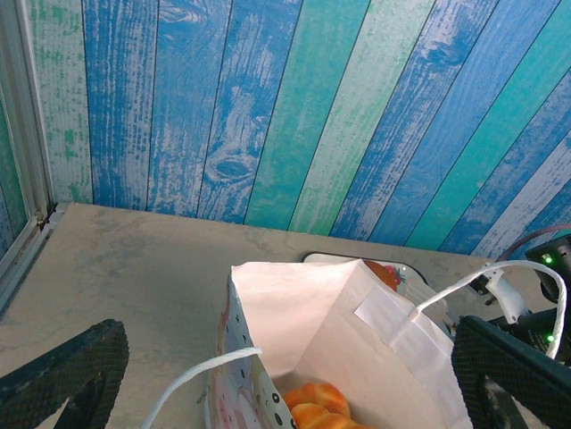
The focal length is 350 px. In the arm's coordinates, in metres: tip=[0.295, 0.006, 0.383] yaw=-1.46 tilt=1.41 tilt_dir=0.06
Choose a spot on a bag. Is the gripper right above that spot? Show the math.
Bag: pixel (326, 322)
Where the gripper would land: below the image
Error right in the image ≈ 0.094 m
Error up in the image ≈ 0.166 m
Image right, in the arm's axes = (cos(yaw), sin(yaw)) = (cos(-1.46), sin(-1.46)) = (0.111, -0.994)
Image up, in the arm's axes = (-sin(yaw), cos(yaw)) = (0.994, 0.111)
Move = error right × image right + error up × image up = 0.094 × (0.111, -0.994) + 0.166 × (0.994, 0.111) = (0.175, -0.075) m
Target = tip + move = (0.295, 0.006) + (0.175, -0.075) = (0.470, -0.069) m
Length of the move = √(0.175² + (-0.075)²) = 0.190 m
Lined up (within 0.02 m)? 0.190 ≥ 0.02, so no
